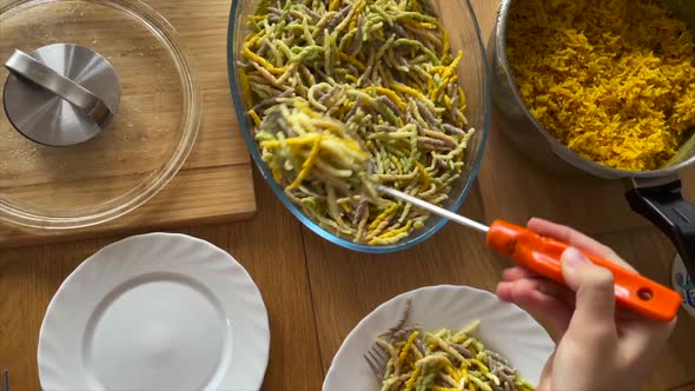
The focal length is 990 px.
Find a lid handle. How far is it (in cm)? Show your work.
Location: (58, 85)
Endpoints: (10, 57), (111, 117)
Span in pixels = sqrt((111 - 10)**2 + (117 - 57)**2) = 117 px
Real span ~ 9.2 cm
Distance from the camera = focal length * real span / span in pixels = 990 * 9.2 / 117 = 77.8 cm
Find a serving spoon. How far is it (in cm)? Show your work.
Location: (536, 250)
Endpoints: (264, 123), (677, 310)
Span in pixels = sqrt((677 - 264)**2 + (310 - 123)**2) = 453 px
Real span ~ 31.7 cm
Distance from the camera = focal length * real span / span in pixels = 990 * 31.7 / 453 = 69.3 cm
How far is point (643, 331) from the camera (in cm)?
67.4
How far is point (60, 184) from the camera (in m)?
0.791
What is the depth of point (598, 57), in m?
0.841
